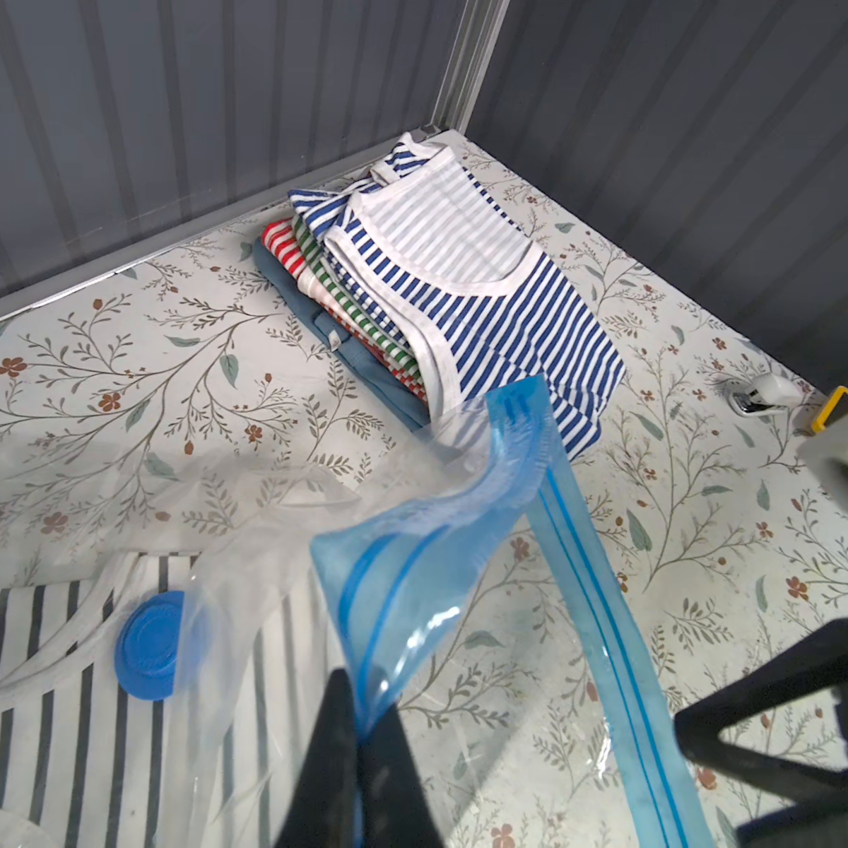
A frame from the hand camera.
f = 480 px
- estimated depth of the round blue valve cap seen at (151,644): 0.258 meters
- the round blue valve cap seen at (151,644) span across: 0.031 meters
